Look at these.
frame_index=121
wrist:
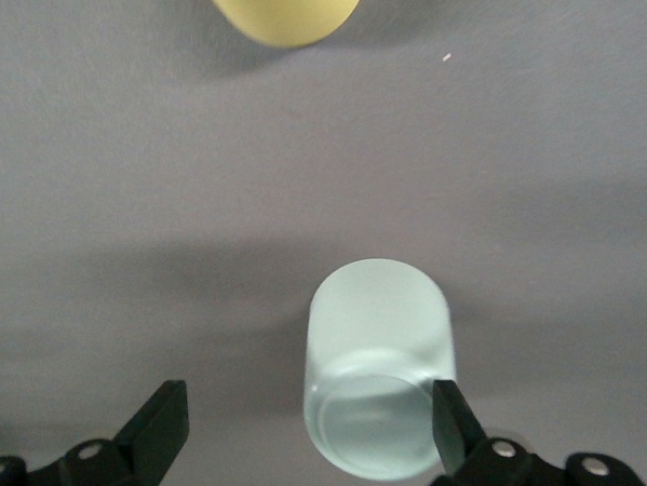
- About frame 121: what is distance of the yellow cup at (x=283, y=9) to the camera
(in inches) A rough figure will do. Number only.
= 6
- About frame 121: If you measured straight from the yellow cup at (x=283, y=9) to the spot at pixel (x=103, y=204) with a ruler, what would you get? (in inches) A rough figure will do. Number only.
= 6
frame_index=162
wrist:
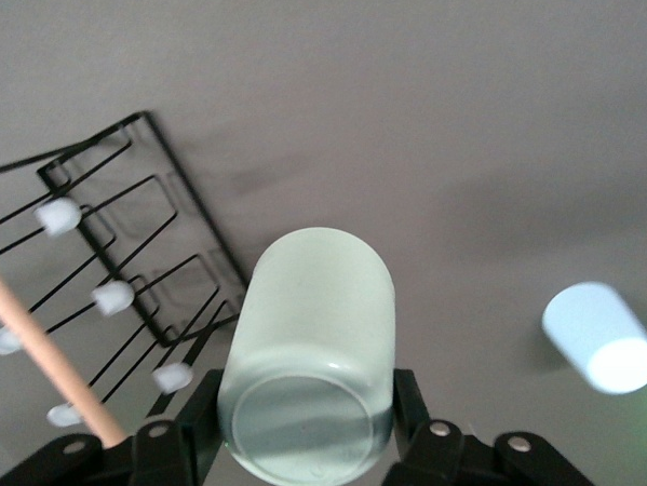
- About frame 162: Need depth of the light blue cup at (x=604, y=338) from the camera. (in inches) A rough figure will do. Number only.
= 14
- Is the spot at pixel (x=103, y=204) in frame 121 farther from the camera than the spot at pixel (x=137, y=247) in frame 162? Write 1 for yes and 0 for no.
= 0
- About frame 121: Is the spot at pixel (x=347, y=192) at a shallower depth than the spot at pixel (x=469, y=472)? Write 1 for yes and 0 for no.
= 0
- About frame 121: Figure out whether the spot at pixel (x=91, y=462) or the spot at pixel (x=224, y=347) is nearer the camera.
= spot at pixel (x=91, y=462)
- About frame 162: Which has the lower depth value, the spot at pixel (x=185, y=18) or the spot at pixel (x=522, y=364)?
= spot at pixel (x=185, y=18)
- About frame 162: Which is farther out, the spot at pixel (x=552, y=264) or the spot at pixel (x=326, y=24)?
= spot at pixel (x=552, y=264)
